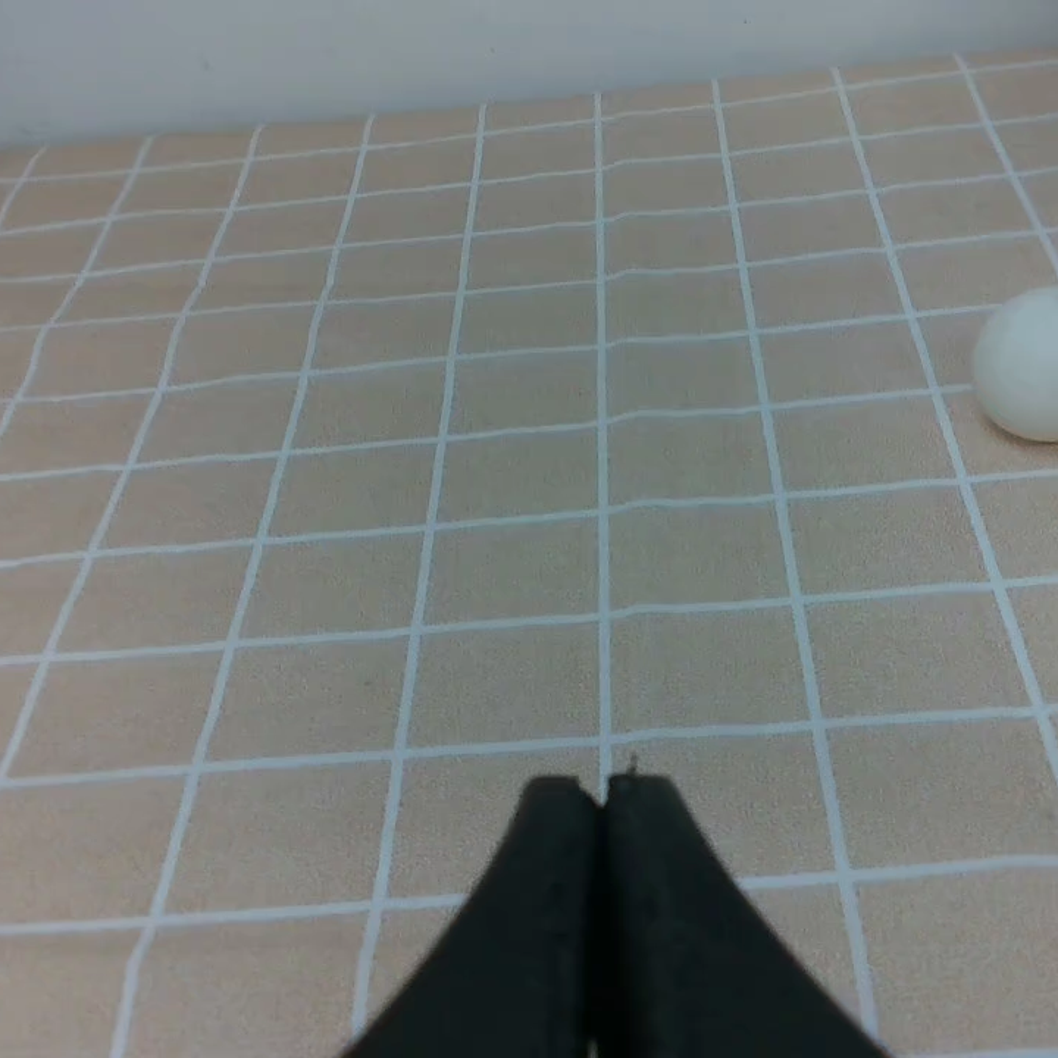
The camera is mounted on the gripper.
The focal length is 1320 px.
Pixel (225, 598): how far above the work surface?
It's 0.0 cm up.
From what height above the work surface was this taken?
It's 23.3 cm up.
